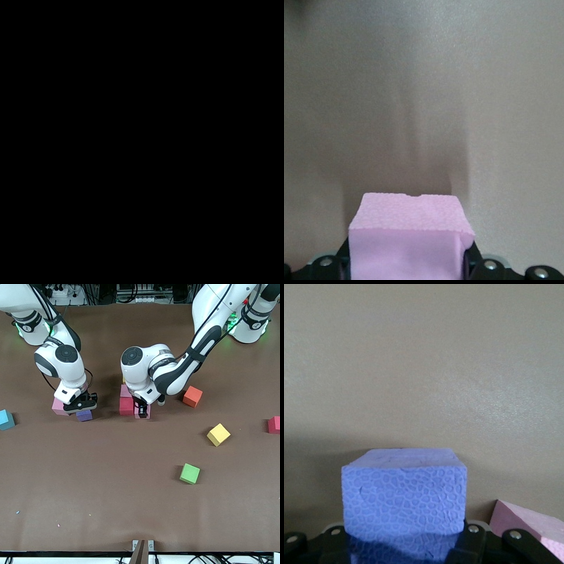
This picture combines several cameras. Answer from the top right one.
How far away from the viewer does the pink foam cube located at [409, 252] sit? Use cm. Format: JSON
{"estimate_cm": 12.3}

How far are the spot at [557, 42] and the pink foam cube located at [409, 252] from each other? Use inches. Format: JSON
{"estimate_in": 6.7}

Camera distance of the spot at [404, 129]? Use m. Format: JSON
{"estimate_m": 0.183}

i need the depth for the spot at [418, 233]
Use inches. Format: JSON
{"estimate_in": 4.9}

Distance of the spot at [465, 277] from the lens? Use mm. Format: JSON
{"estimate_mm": 123}

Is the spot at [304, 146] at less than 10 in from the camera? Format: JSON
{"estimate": true}

